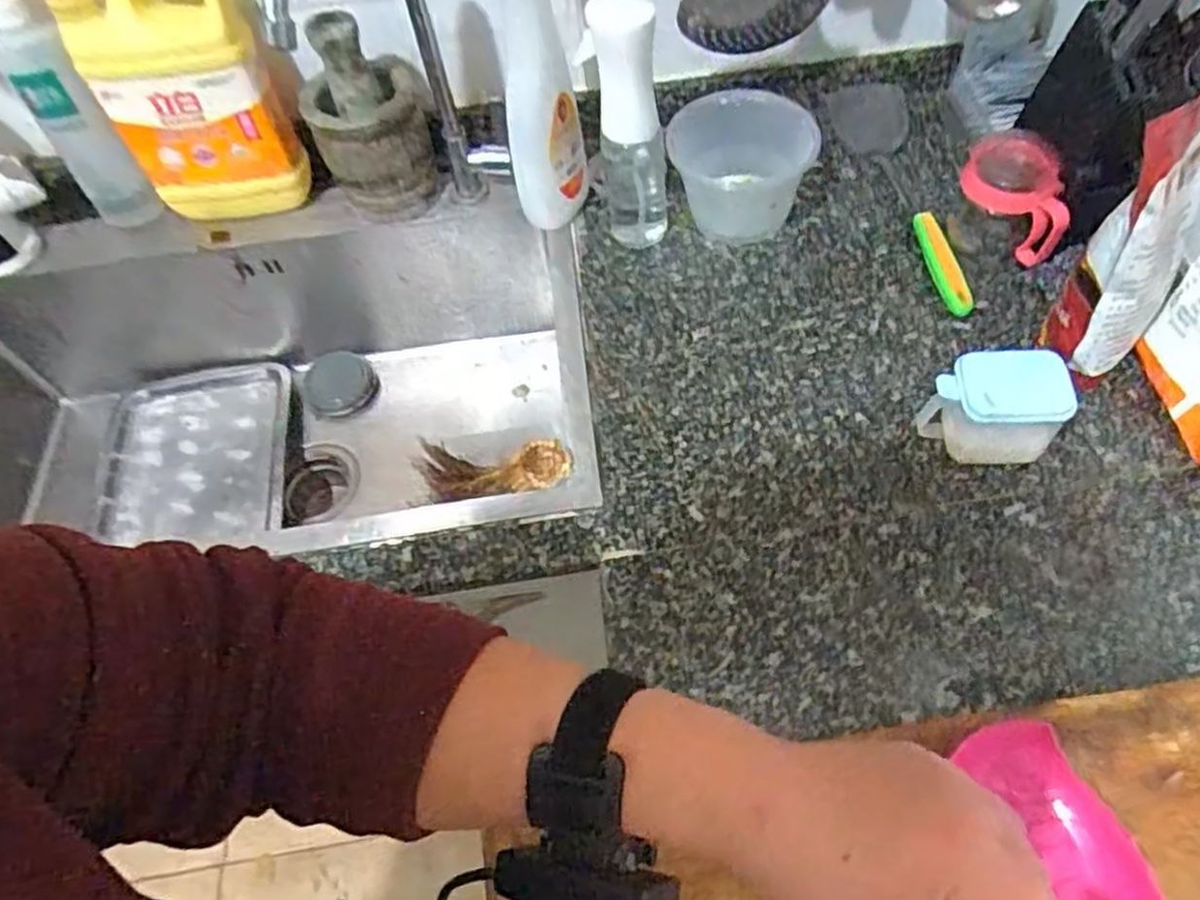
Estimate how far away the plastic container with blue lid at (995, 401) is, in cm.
60.9
